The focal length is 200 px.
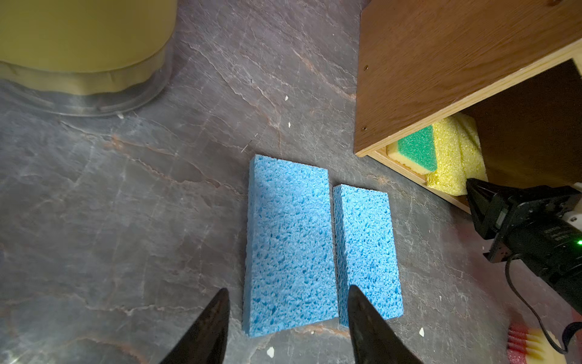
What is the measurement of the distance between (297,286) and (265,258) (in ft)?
0.11

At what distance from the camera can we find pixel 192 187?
5.95 inches

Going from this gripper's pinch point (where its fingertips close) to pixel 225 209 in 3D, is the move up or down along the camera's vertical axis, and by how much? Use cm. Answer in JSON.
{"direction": "up", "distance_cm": 3.0}

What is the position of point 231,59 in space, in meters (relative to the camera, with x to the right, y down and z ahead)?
(-0.054, -0.108, 0.195)

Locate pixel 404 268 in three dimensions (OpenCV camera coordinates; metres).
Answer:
(0.140, 0.098, 0.247)

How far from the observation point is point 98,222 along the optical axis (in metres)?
0.12

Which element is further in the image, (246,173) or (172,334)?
(246,173)

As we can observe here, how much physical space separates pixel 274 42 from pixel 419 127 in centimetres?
17.4

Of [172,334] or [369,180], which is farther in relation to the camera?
[369,180]

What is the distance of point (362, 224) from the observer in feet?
0.69

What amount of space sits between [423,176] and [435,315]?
16.4 centimetres

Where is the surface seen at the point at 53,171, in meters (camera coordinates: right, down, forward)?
(-0.134, -0.005, 0.117)

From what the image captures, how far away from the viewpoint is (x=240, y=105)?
0.19m

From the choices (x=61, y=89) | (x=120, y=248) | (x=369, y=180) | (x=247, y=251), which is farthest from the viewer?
(x=369, y=180)

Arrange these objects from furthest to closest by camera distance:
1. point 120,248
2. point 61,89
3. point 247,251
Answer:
point 247,251 > point 120,248 > point 61,89

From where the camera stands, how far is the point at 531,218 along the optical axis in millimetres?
238

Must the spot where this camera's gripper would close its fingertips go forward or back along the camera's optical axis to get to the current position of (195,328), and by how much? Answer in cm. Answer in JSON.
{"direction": "back", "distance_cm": 2.4}

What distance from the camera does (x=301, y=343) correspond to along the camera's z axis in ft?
0.53

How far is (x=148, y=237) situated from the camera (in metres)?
0.13

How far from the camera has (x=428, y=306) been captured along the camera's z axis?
25.2 cm

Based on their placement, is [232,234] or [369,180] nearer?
[232,234]

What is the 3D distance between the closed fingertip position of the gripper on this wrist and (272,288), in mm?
58

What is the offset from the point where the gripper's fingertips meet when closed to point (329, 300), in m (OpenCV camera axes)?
(0.035, 0.040, 0.073)

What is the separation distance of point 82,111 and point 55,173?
3.7cm

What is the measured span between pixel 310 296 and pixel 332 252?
39 mm

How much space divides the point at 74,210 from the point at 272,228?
0.391 ft

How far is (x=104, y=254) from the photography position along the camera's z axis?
11.9cm
